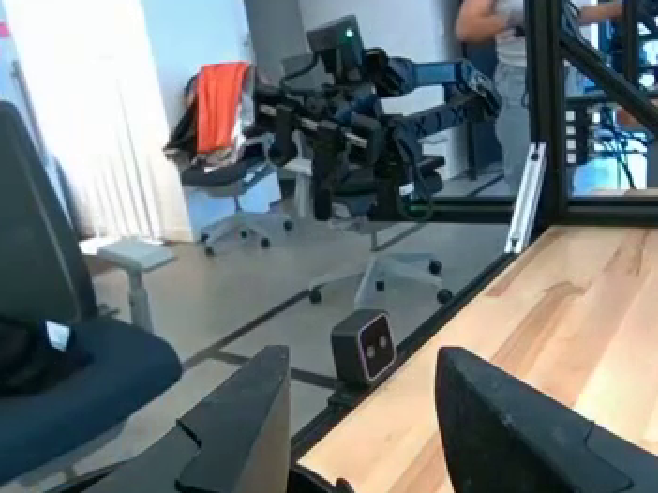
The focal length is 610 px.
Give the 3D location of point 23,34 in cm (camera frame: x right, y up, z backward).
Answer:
(-206.7, 143.0, -416.4)

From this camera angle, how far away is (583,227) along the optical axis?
774 millimetres

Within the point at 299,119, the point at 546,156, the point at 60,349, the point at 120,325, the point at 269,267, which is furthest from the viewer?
the point at 269,267

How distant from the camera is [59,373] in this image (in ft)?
4.37

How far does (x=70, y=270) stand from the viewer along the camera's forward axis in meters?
1.51

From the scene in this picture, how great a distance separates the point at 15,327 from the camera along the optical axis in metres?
1.31

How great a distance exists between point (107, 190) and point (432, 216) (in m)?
3.92

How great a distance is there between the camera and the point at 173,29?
407.0 centimetres

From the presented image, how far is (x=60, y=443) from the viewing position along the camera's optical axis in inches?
45.39

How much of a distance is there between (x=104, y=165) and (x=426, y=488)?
4.40 meters

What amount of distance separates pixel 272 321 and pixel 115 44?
2274 millimetres

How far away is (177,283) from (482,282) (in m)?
3.28

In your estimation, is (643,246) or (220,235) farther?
(220,235)

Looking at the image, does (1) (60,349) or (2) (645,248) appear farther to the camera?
(1) (60,349)

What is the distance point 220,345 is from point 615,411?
2.52m

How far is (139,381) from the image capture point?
128.2cm

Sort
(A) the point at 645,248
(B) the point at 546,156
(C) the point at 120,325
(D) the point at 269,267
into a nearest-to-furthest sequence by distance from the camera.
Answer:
(A) the point at 645,248 < (B) the point at 546,156 < (C) the point at 120,325 < (D) the point at 269,267

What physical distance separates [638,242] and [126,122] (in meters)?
3.99

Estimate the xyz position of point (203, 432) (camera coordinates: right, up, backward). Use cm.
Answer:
(-1.5, -2.2, -7.3)

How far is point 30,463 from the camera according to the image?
1.11 meters

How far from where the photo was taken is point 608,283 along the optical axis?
23.54 inches

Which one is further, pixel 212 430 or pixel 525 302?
pixel 525 302

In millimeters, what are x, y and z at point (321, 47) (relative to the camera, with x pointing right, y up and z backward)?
(-10, 265, -832)
